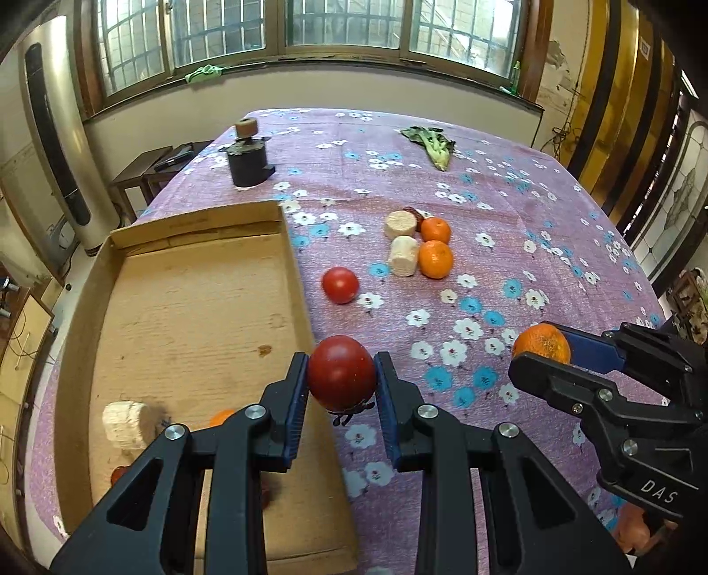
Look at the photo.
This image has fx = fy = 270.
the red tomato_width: 3 centimeters
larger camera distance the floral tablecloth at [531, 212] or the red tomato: The floral tablecloth
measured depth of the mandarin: 10 centimeters
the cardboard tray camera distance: 25 centimeters
